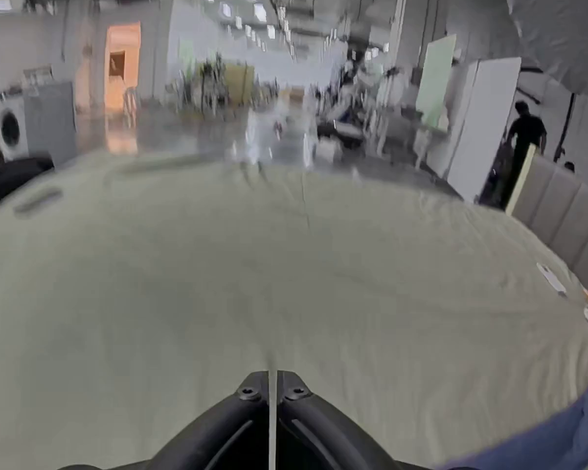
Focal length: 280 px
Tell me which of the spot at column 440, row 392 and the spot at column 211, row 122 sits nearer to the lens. spot at column 440, row 392
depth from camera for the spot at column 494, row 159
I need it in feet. 7.8
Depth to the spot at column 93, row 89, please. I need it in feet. 17.4
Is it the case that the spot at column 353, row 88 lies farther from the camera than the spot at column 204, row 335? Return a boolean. true
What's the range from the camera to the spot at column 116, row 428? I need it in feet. 0.6
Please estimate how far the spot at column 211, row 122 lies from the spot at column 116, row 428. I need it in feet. 15.3
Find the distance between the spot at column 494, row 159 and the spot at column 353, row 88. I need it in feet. 7.2
